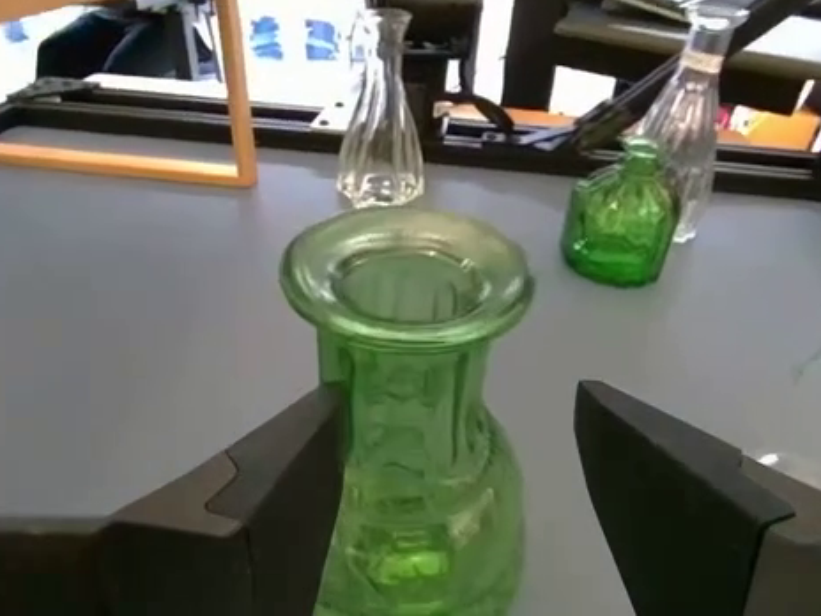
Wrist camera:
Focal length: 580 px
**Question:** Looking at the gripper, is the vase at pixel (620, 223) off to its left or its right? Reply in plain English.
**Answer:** Right, judging by the image.

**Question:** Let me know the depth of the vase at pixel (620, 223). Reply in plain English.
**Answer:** Depth: 33.6cm.

